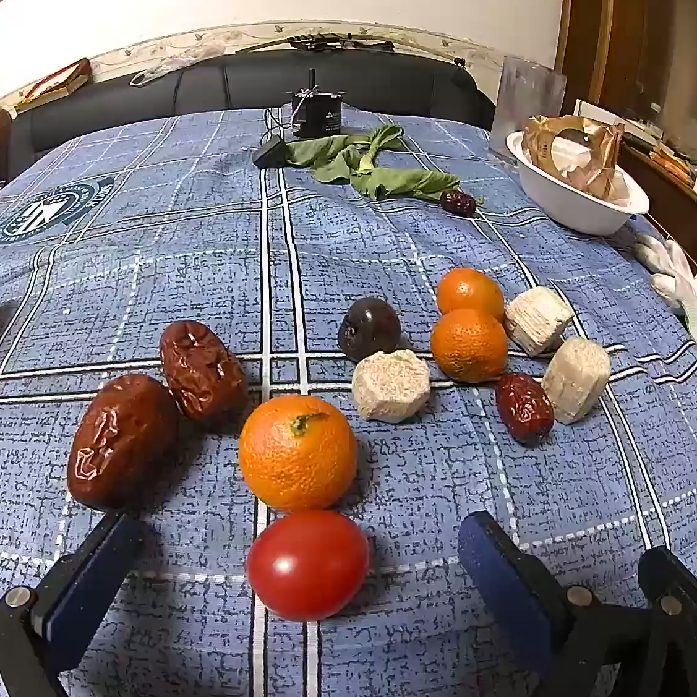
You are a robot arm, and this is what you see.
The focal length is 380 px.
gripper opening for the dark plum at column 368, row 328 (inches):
1.0
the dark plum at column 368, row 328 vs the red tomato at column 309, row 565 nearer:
red tomato
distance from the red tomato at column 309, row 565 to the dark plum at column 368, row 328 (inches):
3.5
